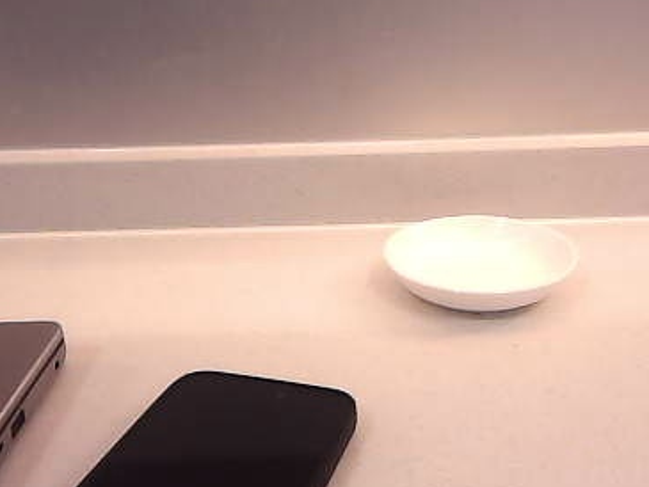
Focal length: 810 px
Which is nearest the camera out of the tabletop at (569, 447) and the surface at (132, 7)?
the tabletop at (569, 447)
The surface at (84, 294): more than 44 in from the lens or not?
nope
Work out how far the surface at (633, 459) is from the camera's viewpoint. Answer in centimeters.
29.5 cm
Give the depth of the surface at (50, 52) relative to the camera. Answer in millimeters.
503 mm
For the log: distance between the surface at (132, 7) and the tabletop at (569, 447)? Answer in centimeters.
35.5 cm
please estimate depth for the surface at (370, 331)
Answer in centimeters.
39.3 cm
